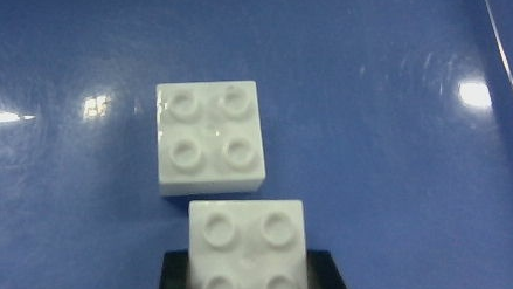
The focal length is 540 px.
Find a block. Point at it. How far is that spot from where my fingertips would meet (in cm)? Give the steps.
Where the fingertips would meet: pixel (248, 288), depth: about 16.0 cm
Block: pixel (247, 243), depth: about 14.6 cm
Forward = object depth - fingertip depth = 14.6 - 16.0 = -1.4 cm
Right of the fingertips: about -0.1 cm
Down from the fingertips: about -1.7 cm
Straight-line distance = sqrt(forward^2 + right^2 + down^2) = sqrt((-1.4)^2 + (-0.1)^2 + (-1.7)^2) = 2.2 cm
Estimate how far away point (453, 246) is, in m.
0.178
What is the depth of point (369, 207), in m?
0.181
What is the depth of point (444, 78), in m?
0.201
